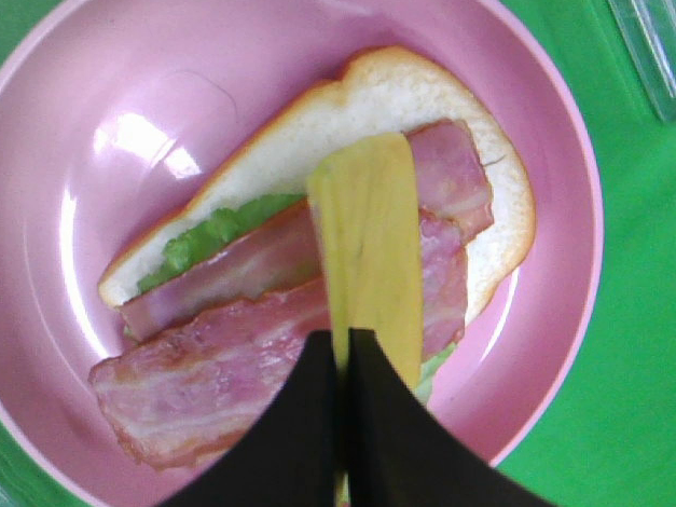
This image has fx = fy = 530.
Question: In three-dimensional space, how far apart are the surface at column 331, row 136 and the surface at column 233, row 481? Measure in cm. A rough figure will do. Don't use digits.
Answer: twelve centimetres

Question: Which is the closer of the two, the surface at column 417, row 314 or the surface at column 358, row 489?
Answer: the surface at column 358, row 489

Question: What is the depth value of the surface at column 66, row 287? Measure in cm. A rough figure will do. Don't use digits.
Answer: nineteen centimetres

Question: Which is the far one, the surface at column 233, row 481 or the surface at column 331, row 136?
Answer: the surface at column 331, row 136

